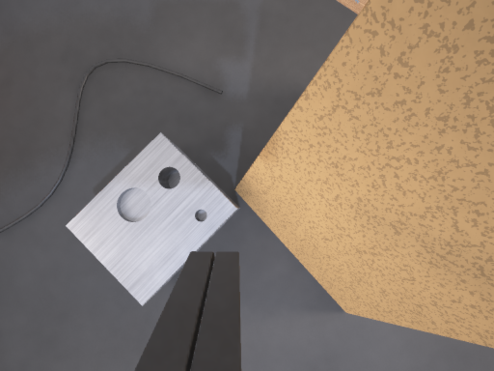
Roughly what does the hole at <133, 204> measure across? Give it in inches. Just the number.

0.9

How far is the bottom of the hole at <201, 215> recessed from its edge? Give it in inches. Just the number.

0.4

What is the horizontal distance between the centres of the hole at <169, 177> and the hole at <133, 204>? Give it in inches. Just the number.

1.1

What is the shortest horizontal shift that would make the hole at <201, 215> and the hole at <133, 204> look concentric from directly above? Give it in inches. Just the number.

1.7

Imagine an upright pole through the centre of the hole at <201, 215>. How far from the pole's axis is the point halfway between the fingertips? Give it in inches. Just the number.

0.9

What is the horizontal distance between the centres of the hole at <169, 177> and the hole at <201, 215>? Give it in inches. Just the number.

1.3

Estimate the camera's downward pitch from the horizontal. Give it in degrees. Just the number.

85

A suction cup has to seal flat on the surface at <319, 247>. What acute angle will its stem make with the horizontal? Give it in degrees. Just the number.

20

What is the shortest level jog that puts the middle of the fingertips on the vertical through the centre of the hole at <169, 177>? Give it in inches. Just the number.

2.1

